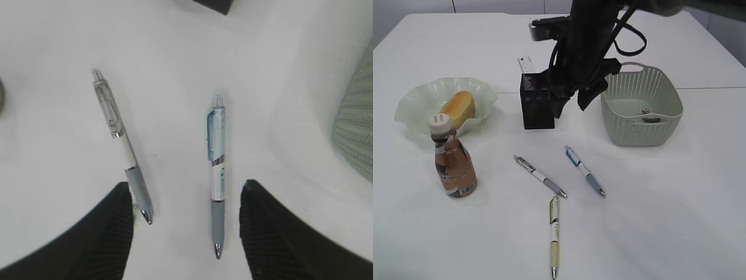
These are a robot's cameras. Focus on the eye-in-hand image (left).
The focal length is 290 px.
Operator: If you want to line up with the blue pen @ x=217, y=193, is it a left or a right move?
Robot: right
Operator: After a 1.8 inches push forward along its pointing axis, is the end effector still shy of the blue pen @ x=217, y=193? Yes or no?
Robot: Yes.
